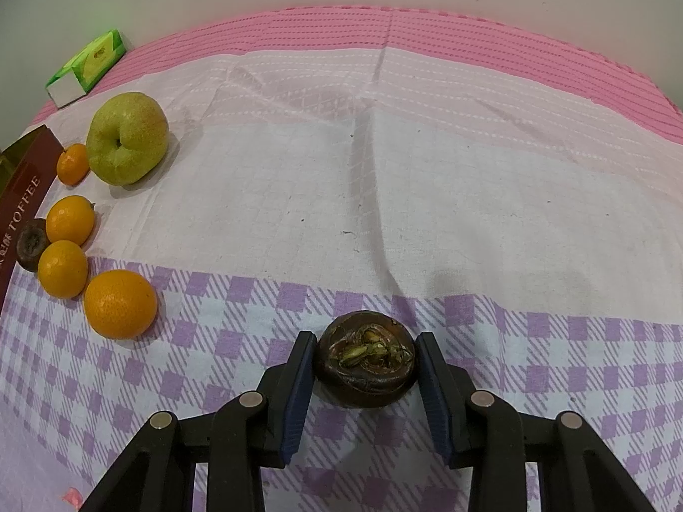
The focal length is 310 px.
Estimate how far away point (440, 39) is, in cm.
25.9
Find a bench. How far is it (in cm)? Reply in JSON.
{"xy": [467, 198], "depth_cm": 16.0}
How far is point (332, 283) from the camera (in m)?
0.138
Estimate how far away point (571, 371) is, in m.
0.118
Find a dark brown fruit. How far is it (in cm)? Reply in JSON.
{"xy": [365, 366], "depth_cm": 10.3}
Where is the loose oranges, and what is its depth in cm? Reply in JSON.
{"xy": [120, 304], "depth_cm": 10.4}
